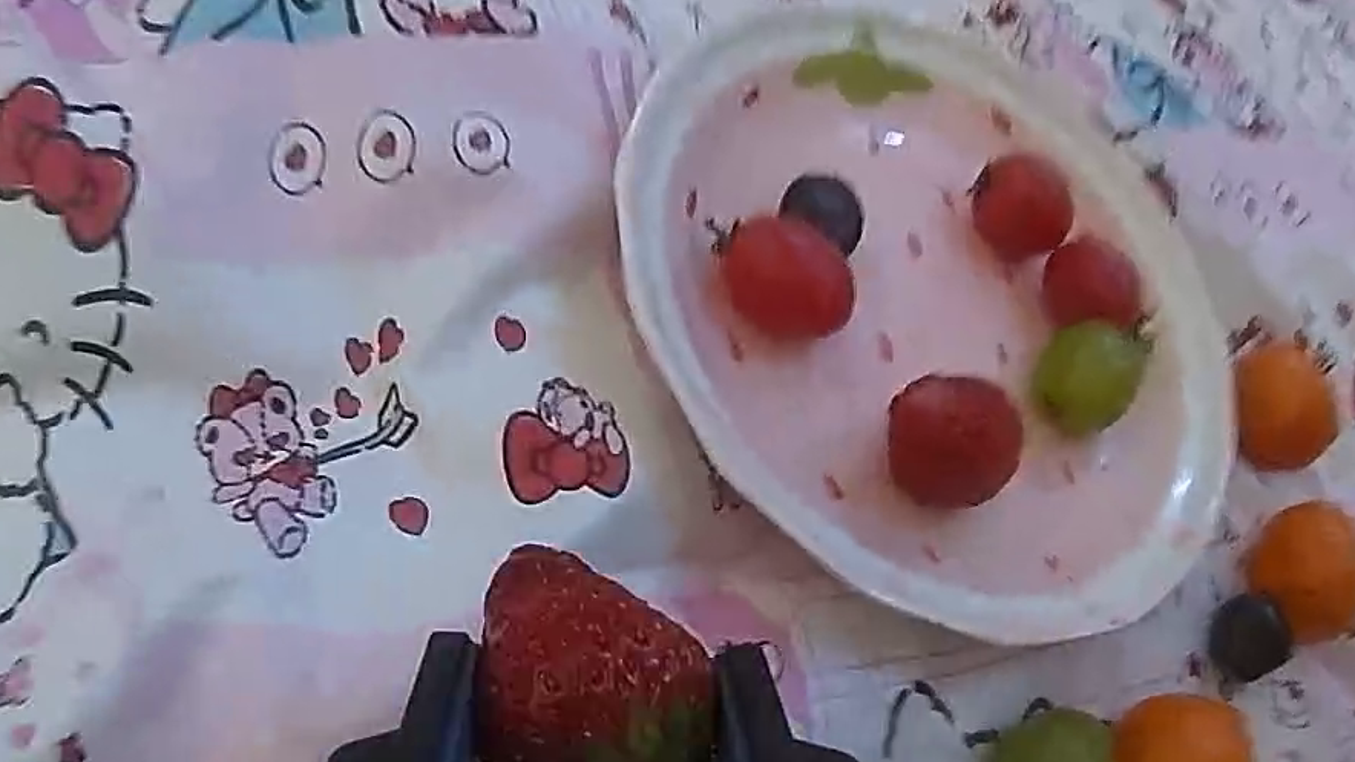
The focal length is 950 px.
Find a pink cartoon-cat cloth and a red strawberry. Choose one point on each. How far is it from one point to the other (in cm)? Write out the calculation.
Pink cartoon-cat cloth: at (5, 244), depth: about 18.3 cm
Red strawberry: at (590, 684), depth: about 10.6 cm
Offset in the image plane: about 15.2 cm
Depth offset = 18.3 - 10.6 = 7.7 cm
Straight-line distance = sqrt(offset in the image plane^2 + depth offset^2) = sqrt(15.2^2 + 7.7^2) = 17.0 cm
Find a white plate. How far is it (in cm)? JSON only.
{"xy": [656, 305], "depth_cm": 20.9}
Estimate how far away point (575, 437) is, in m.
0.206
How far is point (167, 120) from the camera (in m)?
0.202
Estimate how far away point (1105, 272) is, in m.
0.251
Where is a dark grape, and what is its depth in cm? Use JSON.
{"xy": [820, 206], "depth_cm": 24.2}
